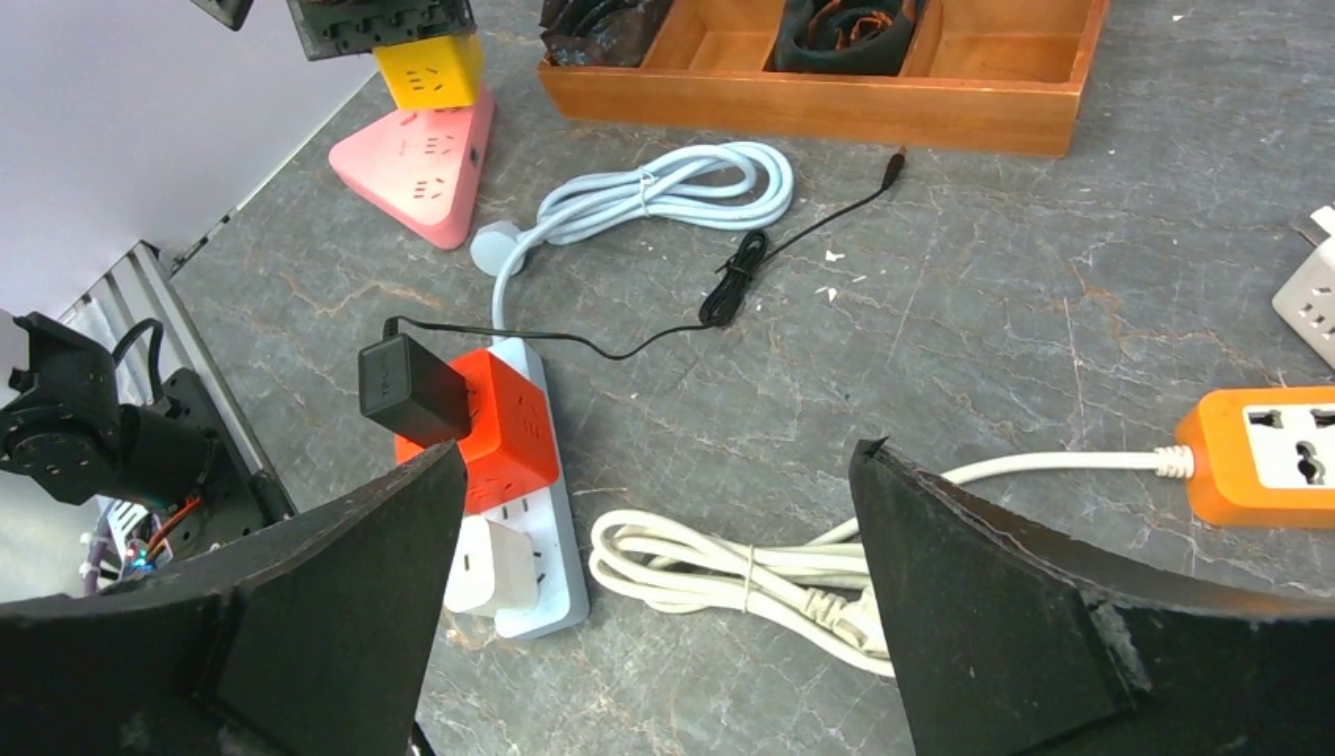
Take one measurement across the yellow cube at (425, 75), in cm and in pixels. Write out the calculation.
Physical span ≈ 6.8 cm
Opposite edges: (386, 82), (482, 66)
Span in pixels = sqrt((482 - 386)^2 + (82 - 66)^2) = 97 px
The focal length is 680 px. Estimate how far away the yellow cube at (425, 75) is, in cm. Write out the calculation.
Distance = focal length * physical span / span in pixels = 680 * 6.8 / 97 = 47.7 cm
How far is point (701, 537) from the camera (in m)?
0.319
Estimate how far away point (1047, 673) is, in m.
0.074
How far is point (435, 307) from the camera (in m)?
0.493
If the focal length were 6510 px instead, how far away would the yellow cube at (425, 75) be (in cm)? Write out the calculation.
Distance = focal length * physical span / span in pixels = 6510 * 6.8 / 97 = 456.4 cm
